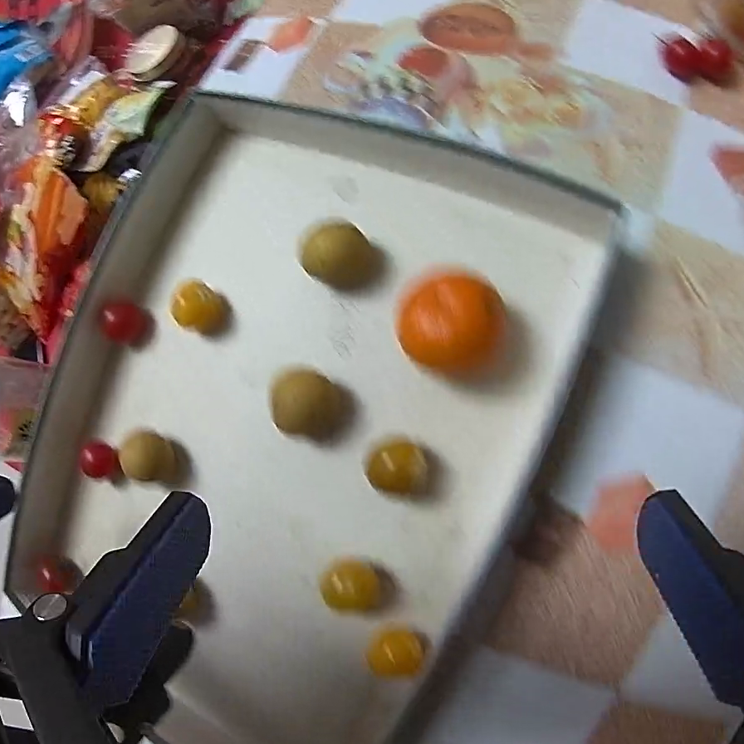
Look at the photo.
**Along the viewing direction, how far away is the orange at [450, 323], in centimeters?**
16.8 centimeters

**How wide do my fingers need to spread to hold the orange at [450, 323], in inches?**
1.5 inches

